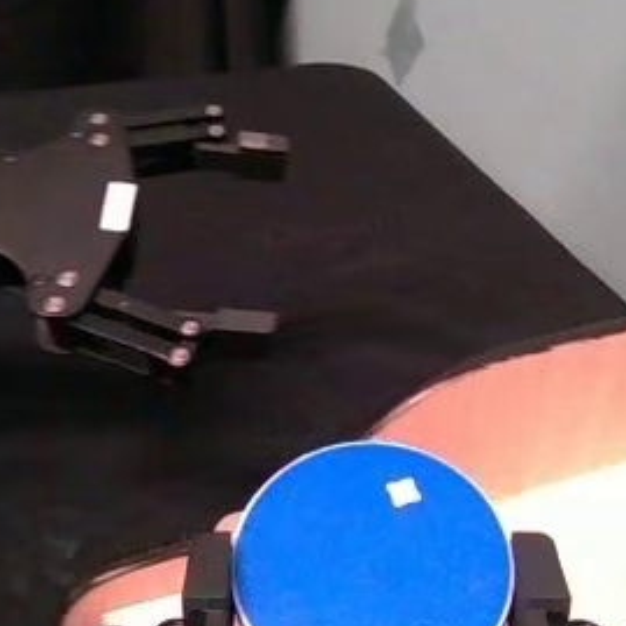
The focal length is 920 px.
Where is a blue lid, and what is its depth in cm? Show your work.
Position in the image: (373, 552)
Edge pixels: (233, 568), (510, 568)
Apparent size = 510 - 233 = 277 px
True size ≈ 4.4 cm
Distance from the camera = focal length × true size / apparent size = 920 × 4.4 / 277 = 14.6 cm
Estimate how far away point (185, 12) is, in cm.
89.7
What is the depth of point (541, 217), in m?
0.590
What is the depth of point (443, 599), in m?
0.143
